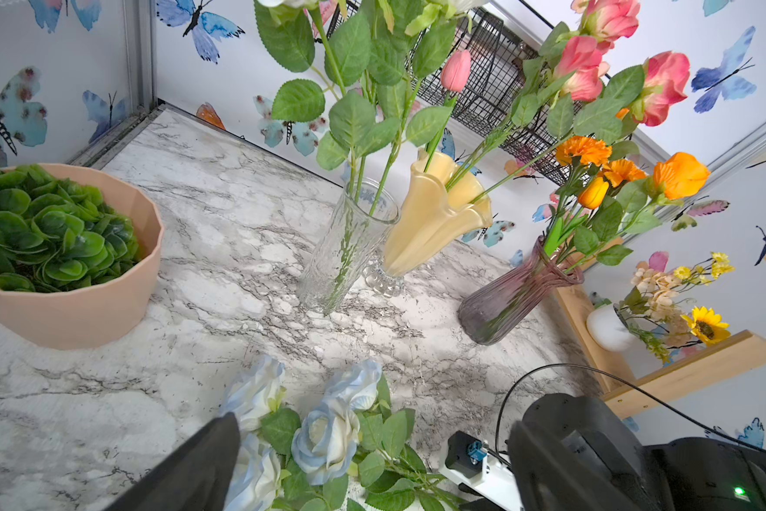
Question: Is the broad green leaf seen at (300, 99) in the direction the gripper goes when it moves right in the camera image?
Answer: no

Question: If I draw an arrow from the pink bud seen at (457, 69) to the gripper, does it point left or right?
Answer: left

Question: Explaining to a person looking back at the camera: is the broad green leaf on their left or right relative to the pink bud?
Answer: right

